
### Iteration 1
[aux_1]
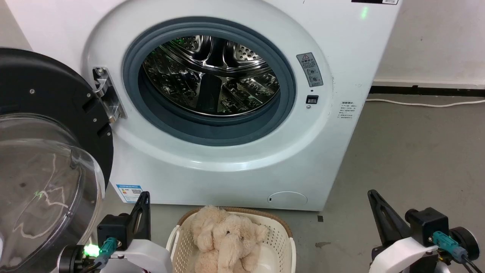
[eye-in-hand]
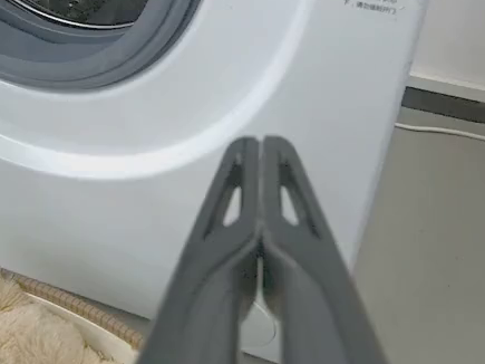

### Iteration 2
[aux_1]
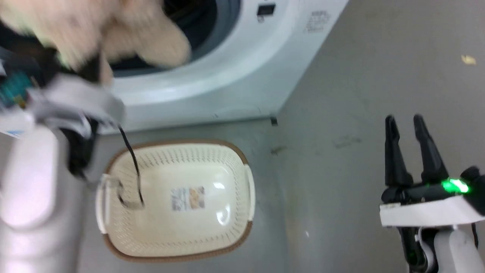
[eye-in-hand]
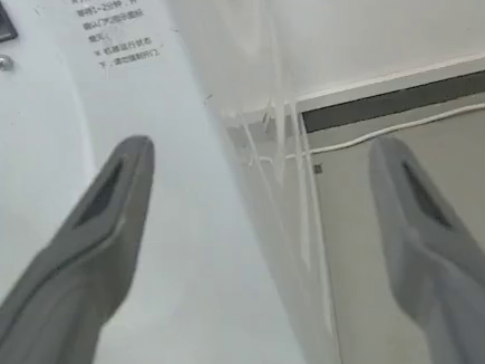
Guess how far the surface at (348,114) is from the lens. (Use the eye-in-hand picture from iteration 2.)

Around 0.911 meters.


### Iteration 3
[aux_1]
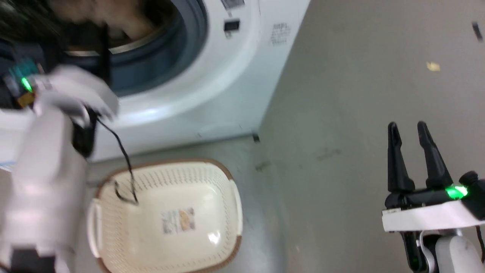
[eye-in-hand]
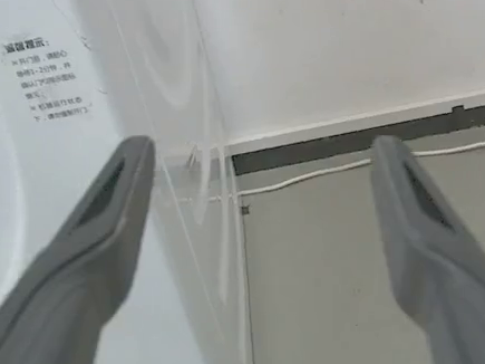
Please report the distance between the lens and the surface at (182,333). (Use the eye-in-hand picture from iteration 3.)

Around 0.399 meters.

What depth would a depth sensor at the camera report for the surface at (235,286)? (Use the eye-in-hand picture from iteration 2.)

Around 0.353 meters.

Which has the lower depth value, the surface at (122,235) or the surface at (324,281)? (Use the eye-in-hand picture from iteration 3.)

The surface at (122,235).

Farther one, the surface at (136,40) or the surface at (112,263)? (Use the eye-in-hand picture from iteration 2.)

The surface at (136,40).

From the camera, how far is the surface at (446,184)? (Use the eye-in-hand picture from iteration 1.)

Around 0.841 meters.

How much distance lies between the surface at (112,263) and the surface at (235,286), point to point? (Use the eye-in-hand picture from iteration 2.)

Around 0.272 meters.

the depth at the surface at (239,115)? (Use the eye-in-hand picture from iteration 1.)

Around 0.390 meters.

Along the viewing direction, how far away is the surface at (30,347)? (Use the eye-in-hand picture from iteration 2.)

Around 0.070 meters.

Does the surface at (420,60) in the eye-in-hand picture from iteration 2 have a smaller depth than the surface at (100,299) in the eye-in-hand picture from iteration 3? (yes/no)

No.

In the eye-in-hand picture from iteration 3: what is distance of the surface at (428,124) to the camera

Around 0.933 meters.

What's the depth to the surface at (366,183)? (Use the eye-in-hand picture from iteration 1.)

Around 0.384 meters.

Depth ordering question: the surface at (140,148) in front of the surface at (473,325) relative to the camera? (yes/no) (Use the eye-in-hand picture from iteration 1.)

Yes.

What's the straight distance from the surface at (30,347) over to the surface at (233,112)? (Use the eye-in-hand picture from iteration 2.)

Around 0.246 meters.

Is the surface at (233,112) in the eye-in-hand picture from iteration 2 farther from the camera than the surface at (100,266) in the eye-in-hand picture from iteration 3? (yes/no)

Yes.

